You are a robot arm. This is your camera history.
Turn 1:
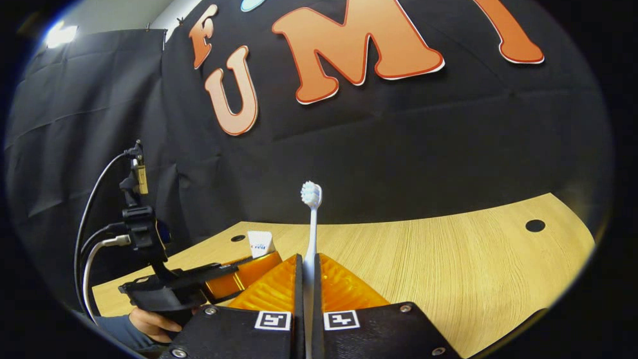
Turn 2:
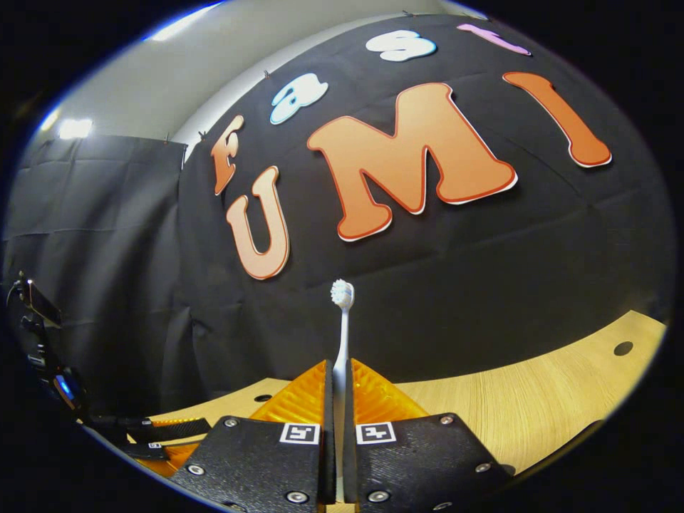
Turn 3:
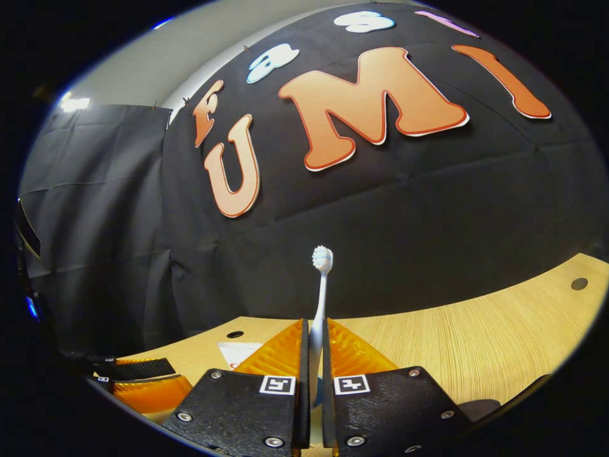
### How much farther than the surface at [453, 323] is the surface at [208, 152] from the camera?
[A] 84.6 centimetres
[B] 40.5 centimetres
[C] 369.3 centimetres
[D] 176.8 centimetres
B

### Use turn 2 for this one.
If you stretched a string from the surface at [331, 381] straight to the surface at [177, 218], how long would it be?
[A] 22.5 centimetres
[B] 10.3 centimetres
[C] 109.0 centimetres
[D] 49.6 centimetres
C

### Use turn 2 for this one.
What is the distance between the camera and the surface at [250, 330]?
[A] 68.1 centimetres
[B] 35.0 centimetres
A

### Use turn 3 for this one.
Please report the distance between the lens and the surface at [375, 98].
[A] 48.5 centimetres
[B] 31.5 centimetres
B

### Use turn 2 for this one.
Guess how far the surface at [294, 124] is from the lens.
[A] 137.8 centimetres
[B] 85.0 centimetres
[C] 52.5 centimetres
C

